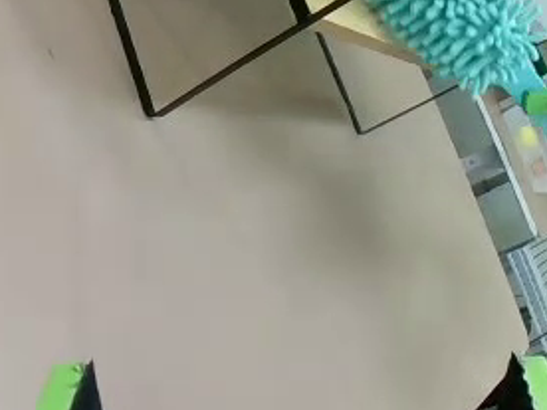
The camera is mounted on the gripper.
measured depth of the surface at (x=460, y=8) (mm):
527
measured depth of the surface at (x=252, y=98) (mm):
764
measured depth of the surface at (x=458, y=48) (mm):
542
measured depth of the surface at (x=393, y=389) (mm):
741
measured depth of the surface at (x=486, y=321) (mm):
1089
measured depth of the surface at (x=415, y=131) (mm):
1205
